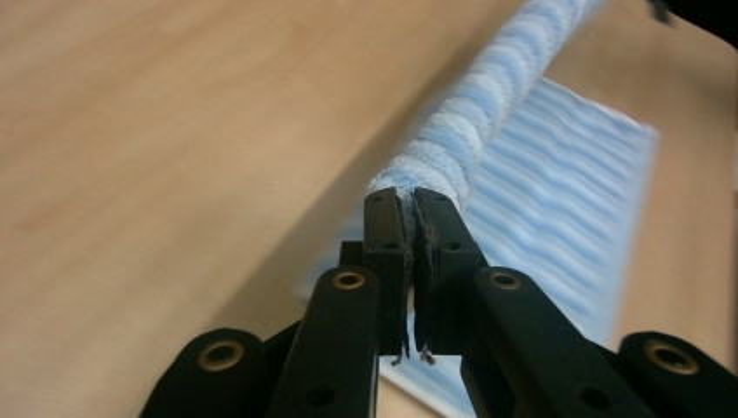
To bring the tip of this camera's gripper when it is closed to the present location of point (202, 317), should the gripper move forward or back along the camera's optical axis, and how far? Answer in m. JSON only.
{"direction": "forward", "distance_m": 0.063}

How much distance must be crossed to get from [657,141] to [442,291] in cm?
31.5

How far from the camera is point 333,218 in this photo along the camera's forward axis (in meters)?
0.214

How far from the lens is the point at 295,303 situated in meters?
0.187

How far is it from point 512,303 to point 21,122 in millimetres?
265

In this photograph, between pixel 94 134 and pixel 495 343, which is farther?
pixel 94 134

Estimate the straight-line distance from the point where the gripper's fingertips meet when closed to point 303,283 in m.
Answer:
0.095

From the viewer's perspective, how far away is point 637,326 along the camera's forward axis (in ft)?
0.706

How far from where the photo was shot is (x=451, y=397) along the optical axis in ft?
0.583

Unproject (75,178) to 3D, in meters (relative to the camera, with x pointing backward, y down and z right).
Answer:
(-0.197, -0.016, -0.155)

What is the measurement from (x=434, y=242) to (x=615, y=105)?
313 mm

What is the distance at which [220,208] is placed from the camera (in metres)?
0.204

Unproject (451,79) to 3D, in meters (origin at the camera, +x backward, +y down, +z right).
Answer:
(-0.288, -0.099, 0.063)

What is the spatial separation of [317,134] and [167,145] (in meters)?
0.087

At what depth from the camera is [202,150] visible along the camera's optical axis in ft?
0.719

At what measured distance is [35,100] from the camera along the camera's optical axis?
21.5 centimetres

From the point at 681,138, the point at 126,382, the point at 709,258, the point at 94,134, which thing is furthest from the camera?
the point at 681,138

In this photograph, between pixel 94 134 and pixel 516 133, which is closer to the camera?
pixel 94 134

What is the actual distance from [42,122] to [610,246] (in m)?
0.344

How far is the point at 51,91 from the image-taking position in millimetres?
219

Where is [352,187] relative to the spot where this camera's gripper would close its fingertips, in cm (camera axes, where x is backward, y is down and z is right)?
(-11.2, -2.1, -2.0)

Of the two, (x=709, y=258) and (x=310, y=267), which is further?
(x=709, y=258)

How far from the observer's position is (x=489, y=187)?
0.243m

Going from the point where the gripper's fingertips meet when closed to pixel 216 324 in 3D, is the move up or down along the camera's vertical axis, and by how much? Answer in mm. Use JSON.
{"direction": "down", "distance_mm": 47}

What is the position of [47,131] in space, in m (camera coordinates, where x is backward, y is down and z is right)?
(-0.207, -0.043, -0.178)

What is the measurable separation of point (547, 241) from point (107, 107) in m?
0.276

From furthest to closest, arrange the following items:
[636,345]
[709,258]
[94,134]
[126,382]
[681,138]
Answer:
1. [681,138]
2. [709,258]
3. [94,134]
4. [126,382]
5. [636,345]
